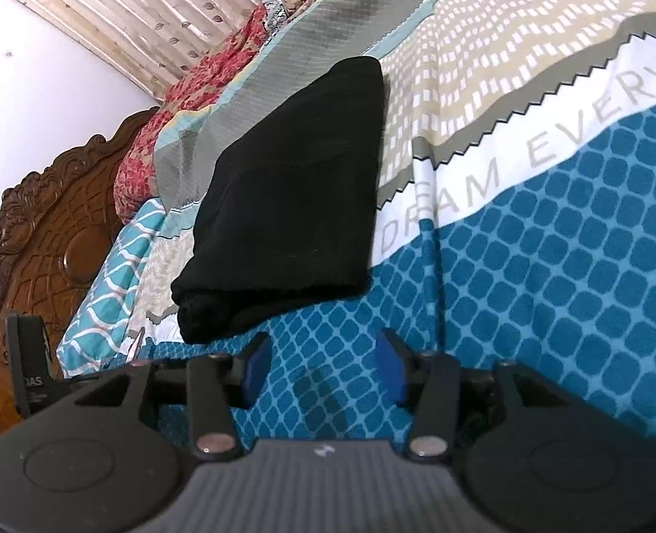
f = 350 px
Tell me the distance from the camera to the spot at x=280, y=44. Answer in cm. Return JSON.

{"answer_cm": 68.7}

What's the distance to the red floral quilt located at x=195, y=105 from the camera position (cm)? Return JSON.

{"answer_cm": 103.8}

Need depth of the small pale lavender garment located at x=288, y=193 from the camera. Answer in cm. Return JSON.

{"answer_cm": null}

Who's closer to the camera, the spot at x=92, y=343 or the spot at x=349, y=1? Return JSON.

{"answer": "spot at x=349, y=1"}

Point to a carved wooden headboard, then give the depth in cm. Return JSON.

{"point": [41, 253], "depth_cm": 97.6}

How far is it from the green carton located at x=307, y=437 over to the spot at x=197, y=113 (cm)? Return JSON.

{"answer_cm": null}

